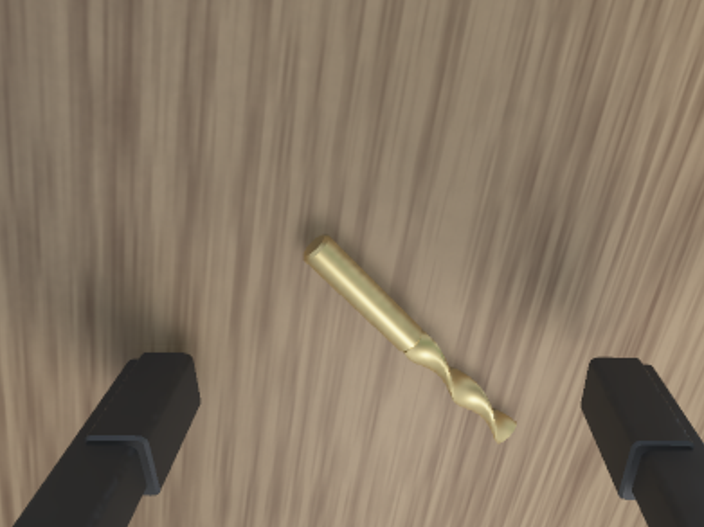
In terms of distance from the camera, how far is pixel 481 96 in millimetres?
98

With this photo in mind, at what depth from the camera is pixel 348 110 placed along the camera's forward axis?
3.80 inches

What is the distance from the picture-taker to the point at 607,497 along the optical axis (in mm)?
141

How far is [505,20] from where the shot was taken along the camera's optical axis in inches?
3.68

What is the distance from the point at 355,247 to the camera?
10.6 centimetres

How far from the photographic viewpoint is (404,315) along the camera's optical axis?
0.353 ft

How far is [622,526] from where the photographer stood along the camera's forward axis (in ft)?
0.48

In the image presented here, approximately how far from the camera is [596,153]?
0.343 feet

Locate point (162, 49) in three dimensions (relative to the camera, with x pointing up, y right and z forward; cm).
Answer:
(3.3, -2.9, 9.0)

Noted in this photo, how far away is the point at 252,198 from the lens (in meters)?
0.10
